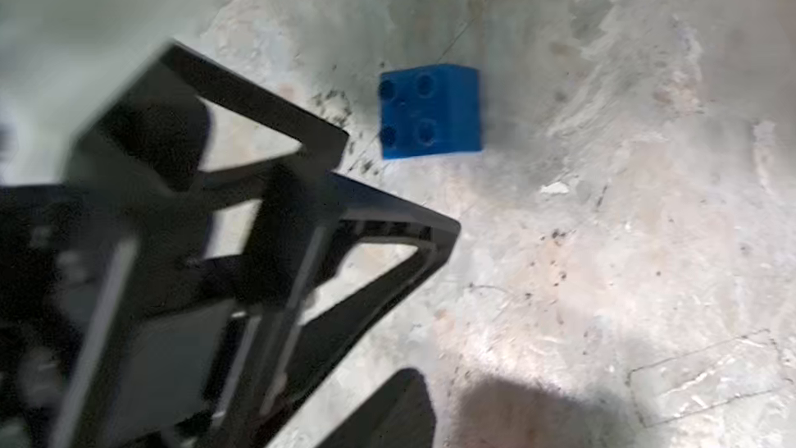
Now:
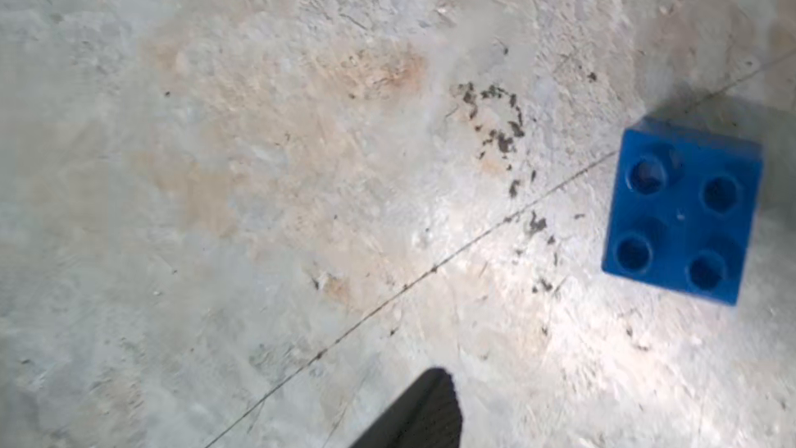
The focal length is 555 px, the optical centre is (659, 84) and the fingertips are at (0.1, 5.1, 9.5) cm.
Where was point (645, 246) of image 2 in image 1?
[393, 129]
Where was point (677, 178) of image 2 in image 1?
[405, 85]
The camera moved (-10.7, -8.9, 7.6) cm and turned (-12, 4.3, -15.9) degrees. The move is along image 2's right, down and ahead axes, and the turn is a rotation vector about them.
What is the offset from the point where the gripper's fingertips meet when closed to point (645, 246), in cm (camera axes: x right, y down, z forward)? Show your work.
Same point in image 1: (393, 129)
Lens distortion: small
Corrected for the turn = (393, 129) rotated by (12, -4.3, 15.9) degrees = (349, -72)
Disparity in y = -72 − 246 = -318 px
Pixels from centre = -72 − 84 = -156 px
Depth = (focal length × move down − pixels from centre × move ahead) ÷ disparity = (555 × (-8.9) − (-156) × 7.6) ÷ (-318) = (-4939.5 − (-1185.6)) ÷ (-318) = -3753.9 ÷ (-318) = 11.8 cm
Right of the camera ≈ -0.3 cm
Down from the camera ≈ 3.2 cm
From the fingertips = (right, down, depth) − fingertips = (-0.3, 3.2, 11.8) − (0.1, 5.1, 9.5) = (-0.4, -1.9, 2.3) cm
Between the fingers? no
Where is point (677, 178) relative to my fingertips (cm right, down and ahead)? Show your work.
Same point in image 1: (405, 85)
Lens distortion: small
Corrected for the turn = (405, 85) rotated by (12, -4.3, 15.9) degrees = (370, -116)
Disparity in x = 370 − 677 = -307 px
Pixels from centre = 370 − 659 = -289 px
Depth = (focal length × move right − pixels from centre × move ahead) ÷ disparity = (555 × (-10.7) − (-289) × 7.6) ÷ (-307) = (-5938.5 − (-2196.4)) ÷ (-307) = -3742.1 ÷ (-307) = 12.2 cm
Right of the camera ≈ 0.4 cm
Down from the camera ≈ 1.9 cm
From the fingertips = (right, down, depth) − fingertips = (0.4, 1.9, 12.2) − (0.1, 5.1, 9.5) = (0.3, -3.2, 2.7) cm
Between the fingers? no
